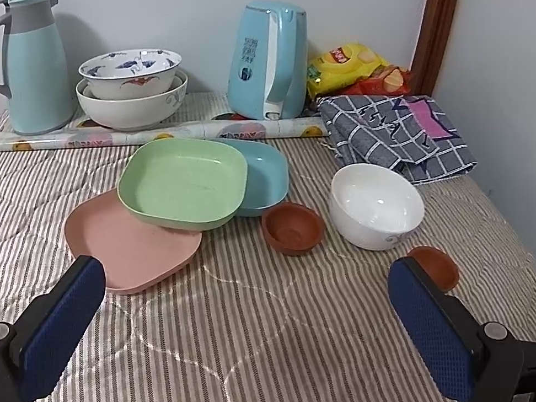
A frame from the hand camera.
**If the robot grabbed at the view's centre and missed the green square plate at pixel (177,183), on which side of the green square plate at pixel (177,183) did that attempt land, right or left?**
right

**Which direction, right or left, would a camera pan that heads away from the green square plate at pixel (177,183)?**
right

